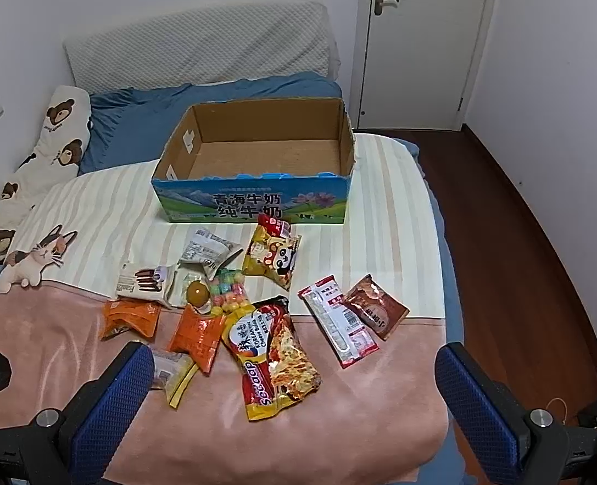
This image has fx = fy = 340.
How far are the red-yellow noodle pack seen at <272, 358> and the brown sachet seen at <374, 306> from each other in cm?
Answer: 17.1
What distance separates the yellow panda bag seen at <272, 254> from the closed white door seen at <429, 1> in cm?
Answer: 184.3
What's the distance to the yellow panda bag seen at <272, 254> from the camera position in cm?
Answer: 52.5
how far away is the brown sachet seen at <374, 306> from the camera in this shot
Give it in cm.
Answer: 49.6
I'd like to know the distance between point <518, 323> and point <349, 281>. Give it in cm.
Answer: 125.6
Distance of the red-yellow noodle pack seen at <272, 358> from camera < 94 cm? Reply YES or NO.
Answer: YES
